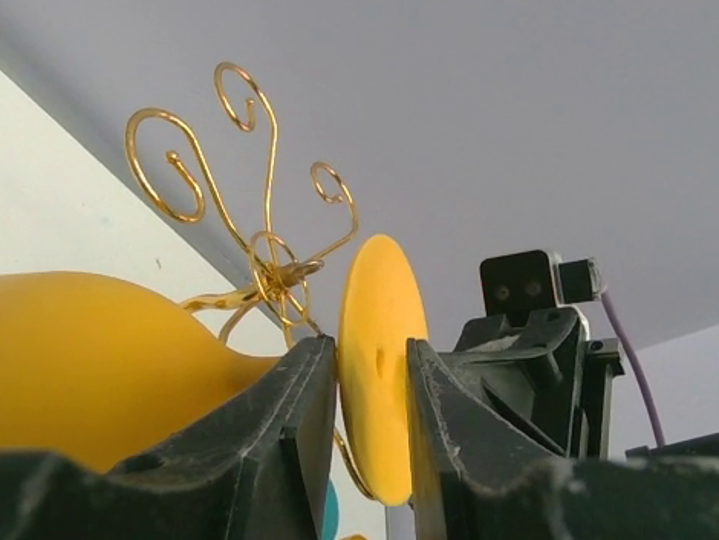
Operator: How far into the scene is point (441, 13), counting from the camera?
Options: 121.6 cm | 63.9 cm
Robot: 63.9 cm
Operator: How far into the scene is point (367, 136), counting from the camera?
Options: 75.0 cm | 45.7 cm
Robot: 75.0 cm
Operator: How far into the scene is point (276, 216), counting from the camera?
Options: 84.2 cm | 40.9 cm | 19.8 cm
Robot: 84.2 cm
Operator: How far into the scene is point (318, 175), counting from the camera?
Options: 495.0 cm | 79.2 cm | 268.7 cm | 145.9 cm
Robot: 79.2 cm
Operator: How far into the scene is point (265, 430), counting from the camera?
Options: 8.6 cm | 4.2 cm | 6.0 cm
Robot: 8.6 cm
Operator: How far into the scene is point (386, 225), counting from the camera?
Options: 122.3 cm | 176.1 cm | 85.0 cm
Robot: 85.0 cm
Operator: What distance is point (640, 332) from the camera at?
Options: 100.7 cm | 159.0 cm
Robot: 100.7 cm
